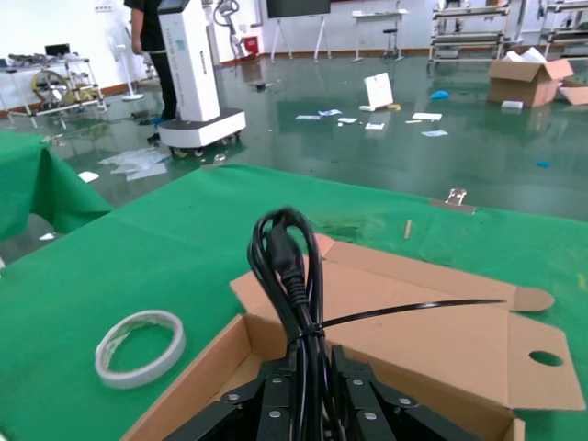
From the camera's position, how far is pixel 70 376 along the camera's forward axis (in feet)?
1.20

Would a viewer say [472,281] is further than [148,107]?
No

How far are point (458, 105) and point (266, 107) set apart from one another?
2.14 meters

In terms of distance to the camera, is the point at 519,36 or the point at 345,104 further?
the point at 519,36

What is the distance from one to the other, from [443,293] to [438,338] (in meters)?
0.11

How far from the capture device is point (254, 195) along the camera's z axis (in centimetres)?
70.0

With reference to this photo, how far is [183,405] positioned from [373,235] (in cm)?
35.4

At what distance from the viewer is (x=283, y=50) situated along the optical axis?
7668mm

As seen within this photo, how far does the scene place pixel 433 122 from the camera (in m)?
3.38

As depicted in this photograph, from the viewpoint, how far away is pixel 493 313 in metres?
0.39

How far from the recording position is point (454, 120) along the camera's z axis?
338.6 centimetres

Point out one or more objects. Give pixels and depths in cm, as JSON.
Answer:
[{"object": "tape roll", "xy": [141, 347], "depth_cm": 39.3}]

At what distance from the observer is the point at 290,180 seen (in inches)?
29.33

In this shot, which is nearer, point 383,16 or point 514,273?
point 514,273

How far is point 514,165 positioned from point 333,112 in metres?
1.97

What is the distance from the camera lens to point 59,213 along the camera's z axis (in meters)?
1.19

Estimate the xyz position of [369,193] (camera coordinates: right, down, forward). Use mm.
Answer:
(137, -55, 668)

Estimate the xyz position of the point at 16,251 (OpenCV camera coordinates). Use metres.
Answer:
(-1.415, 0.144, 1.805)
